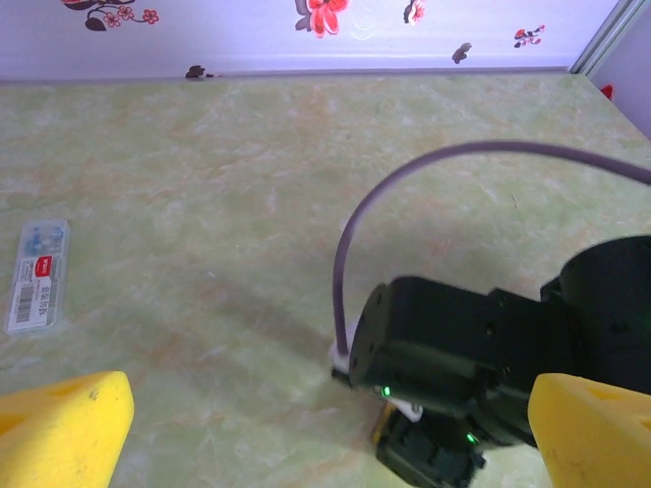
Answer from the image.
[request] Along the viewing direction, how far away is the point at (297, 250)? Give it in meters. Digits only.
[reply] 0.468
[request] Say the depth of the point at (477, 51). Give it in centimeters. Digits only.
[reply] 75.7
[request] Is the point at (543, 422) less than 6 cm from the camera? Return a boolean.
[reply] false
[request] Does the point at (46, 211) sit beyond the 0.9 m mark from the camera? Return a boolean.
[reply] false
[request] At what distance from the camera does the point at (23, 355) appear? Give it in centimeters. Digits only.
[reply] 35.7
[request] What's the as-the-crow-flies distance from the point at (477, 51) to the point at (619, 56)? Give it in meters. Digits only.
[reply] 0.305
